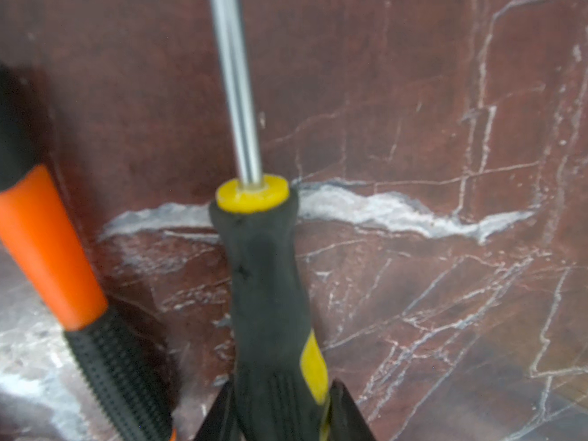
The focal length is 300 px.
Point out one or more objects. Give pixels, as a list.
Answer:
- black-and-yellow screwdriver (268, 286)

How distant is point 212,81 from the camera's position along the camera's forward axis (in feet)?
0.213

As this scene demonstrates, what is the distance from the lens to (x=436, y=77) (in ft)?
0.262

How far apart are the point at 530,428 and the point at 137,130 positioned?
22.1 centimetres

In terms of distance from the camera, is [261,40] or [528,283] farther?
[528,283]

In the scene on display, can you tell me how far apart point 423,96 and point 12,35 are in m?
0.089

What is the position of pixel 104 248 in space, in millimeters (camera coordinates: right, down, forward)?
(-45, 6, 70)

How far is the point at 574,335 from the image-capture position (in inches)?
5.58

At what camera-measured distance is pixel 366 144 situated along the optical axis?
0.264ft

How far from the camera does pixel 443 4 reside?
7.4cm

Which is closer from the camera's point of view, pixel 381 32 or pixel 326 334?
pixel 381 32

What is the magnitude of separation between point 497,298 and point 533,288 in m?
0.017

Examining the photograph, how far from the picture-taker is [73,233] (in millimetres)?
62

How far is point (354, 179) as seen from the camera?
83 millimetres

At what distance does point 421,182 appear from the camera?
0.090 m

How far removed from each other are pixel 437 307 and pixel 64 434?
12.4cm

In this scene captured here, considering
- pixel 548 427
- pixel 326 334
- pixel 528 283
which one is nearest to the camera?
pixel 326 334

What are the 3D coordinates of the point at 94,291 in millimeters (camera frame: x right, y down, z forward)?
(-45, 15, 65)
